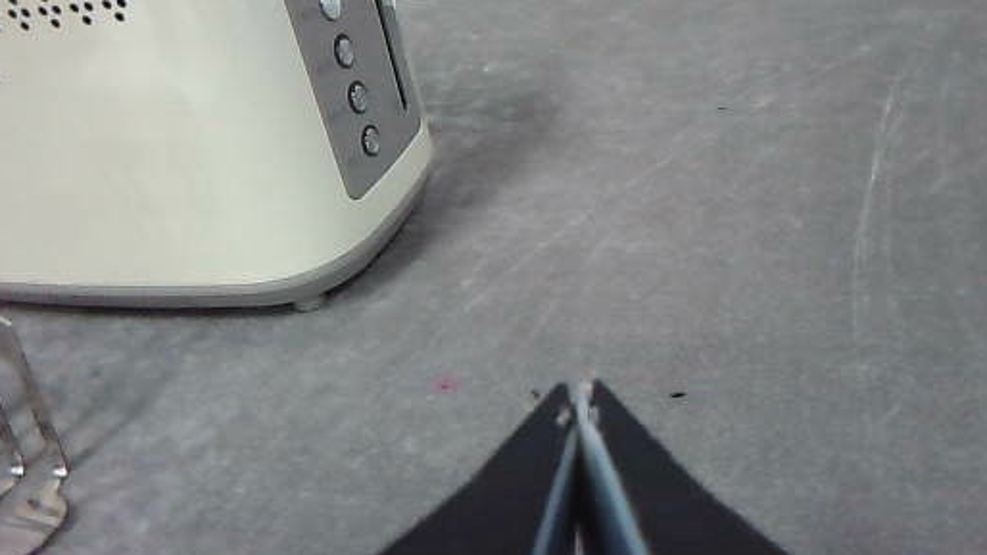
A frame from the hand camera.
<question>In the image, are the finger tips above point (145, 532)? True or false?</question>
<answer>true</answer>
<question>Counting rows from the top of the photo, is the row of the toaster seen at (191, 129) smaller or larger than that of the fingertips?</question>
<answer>smaller</answer>
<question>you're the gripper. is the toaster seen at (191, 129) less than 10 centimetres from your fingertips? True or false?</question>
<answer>false</answer>
